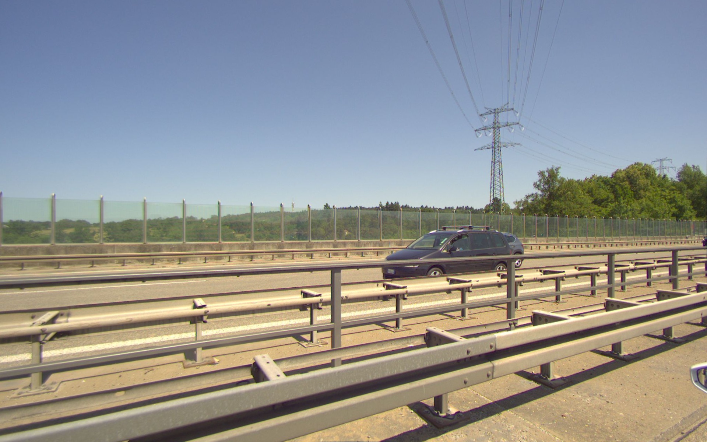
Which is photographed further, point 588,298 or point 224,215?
point 224,215

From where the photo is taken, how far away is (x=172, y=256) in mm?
20941

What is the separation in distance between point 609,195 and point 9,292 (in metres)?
95.6

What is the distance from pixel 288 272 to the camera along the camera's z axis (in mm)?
14375

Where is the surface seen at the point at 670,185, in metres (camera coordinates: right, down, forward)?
(61.08, -7.08, 70.42)

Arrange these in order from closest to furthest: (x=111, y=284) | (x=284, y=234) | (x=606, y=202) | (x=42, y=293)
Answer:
(x=42, y=293) < (x=111, y=284) < (x=284, y=234) < (x=606, y=202)

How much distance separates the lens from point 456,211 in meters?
32.7

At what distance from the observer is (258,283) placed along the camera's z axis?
434 inches

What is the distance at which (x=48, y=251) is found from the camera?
1809 centimetres

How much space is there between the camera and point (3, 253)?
16.6m

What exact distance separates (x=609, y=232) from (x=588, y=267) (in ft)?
158

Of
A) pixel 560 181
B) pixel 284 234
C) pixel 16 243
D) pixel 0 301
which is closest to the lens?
pixel 0 301

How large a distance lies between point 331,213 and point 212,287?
54.2 ft

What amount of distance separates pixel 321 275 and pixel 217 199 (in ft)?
40.3

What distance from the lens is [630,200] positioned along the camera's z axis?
6749 centimetres

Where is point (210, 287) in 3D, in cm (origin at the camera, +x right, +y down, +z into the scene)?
(-415, 174, 1030)

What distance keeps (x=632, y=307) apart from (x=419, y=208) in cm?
2451

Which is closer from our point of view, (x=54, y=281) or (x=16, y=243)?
(x=54, y=281)

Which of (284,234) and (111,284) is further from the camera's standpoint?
(284,234)

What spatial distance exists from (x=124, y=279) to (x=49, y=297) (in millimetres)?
3839

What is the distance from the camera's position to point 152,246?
20460mm

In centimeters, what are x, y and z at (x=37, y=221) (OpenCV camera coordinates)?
(-1588, -8, 1807)

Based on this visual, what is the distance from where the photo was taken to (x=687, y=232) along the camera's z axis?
198 feet
